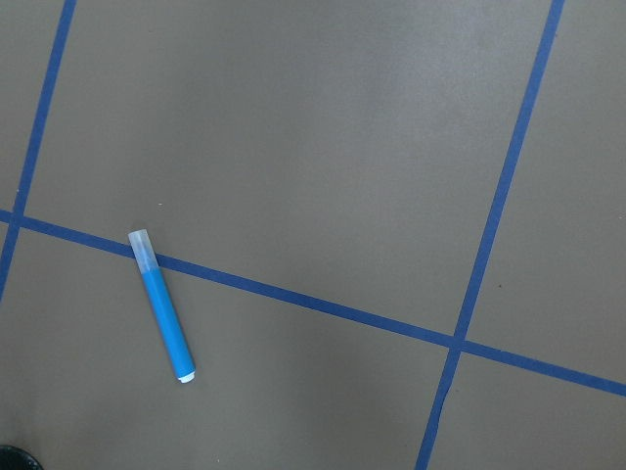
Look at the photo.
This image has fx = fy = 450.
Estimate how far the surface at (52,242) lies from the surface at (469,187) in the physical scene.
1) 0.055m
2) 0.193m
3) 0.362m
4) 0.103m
3
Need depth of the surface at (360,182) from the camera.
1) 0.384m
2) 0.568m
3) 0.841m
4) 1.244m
1
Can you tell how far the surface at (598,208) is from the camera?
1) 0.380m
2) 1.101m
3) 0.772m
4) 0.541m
1
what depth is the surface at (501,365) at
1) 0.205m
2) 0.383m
2
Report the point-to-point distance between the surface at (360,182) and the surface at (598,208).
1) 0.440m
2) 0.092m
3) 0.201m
3
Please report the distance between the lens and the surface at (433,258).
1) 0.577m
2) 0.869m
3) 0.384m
3
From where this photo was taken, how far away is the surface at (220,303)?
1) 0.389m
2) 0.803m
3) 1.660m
1
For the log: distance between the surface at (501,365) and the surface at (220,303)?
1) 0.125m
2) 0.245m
2
